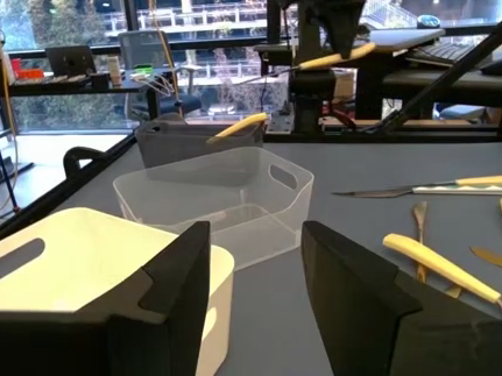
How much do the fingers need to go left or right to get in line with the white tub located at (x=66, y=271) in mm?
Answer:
160 left
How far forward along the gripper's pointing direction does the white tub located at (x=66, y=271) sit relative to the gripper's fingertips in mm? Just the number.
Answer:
214
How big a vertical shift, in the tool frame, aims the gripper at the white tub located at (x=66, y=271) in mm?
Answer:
163 down
